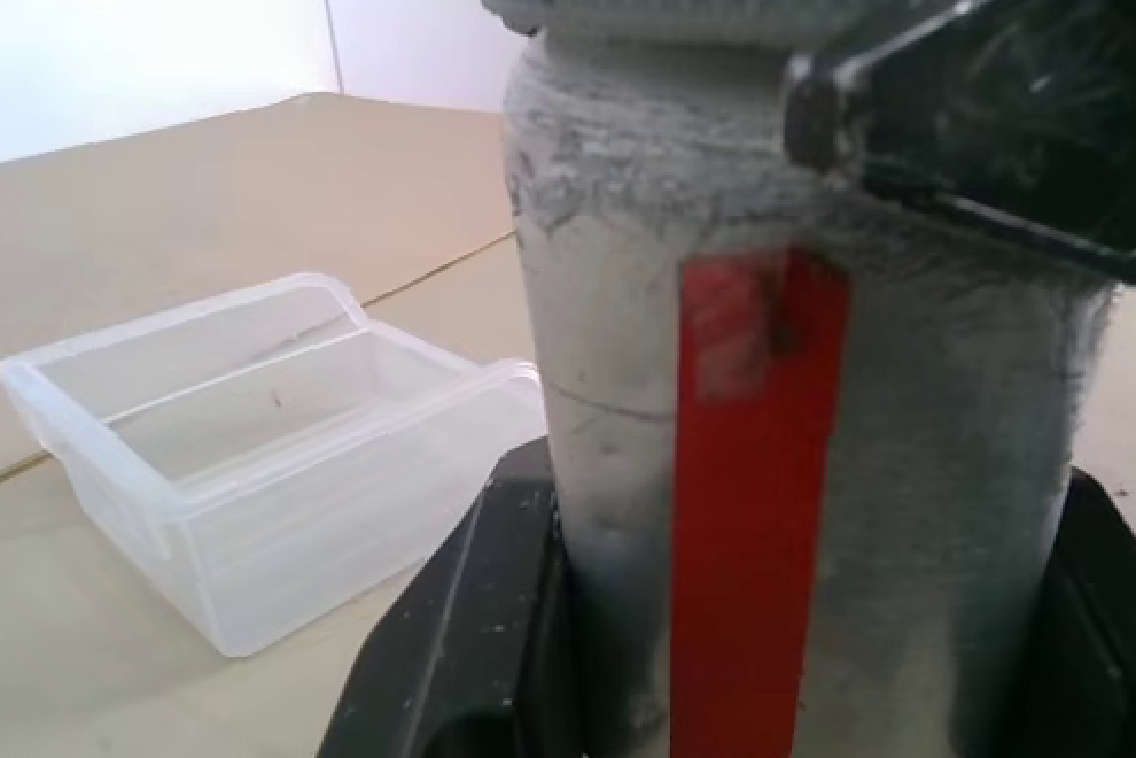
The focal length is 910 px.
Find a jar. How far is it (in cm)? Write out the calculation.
Pixel: (795, 538)
Endpoints: (547, 403), (1094, 354)
Size in pixels = sqrt((1094 - 547)^2 + (403 - 354)^2) = 549 px
Actual size: about 3.8 cm
Depth = focal length * actual size / size in pixels = 910 * 3.8 / 549 = 6.3 cm
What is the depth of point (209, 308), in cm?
25.8
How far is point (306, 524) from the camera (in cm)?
19.1
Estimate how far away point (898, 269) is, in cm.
5.4
